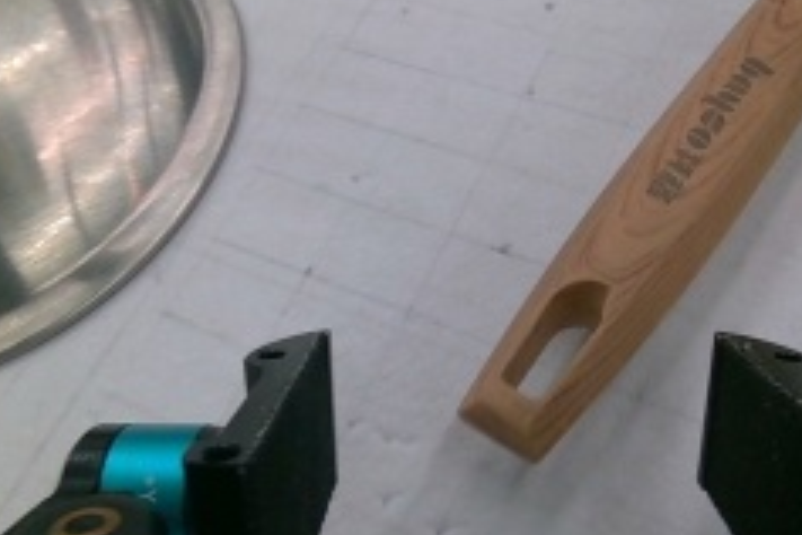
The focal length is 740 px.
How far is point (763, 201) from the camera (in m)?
0.146
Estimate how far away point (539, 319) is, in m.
0.121
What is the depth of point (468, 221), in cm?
15.2
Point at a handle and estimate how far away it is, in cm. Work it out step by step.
Pixel: (681, 201)
Endpoints: (621, 169), (719, 243)
Size in pixels = sqrt((719 - 621)**2 + (243 - 169)**2) = 123 px
Physical size ~ 2.1 cm
Depth = focal length * physical size / size in pixels = 740 * 2.1 / 123 = 12.6 cm
